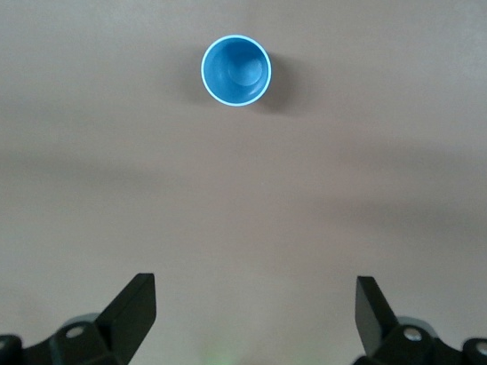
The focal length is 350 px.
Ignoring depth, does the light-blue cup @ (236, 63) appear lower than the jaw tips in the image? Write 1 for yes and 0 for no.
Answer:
0
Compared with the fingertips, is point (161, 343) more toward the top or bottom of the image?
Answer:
bottom
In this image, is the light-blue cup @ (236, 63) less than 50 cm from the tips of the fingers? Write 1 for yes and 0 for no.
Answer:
1
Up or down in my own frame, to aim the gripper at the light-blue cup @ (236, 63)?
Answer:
up
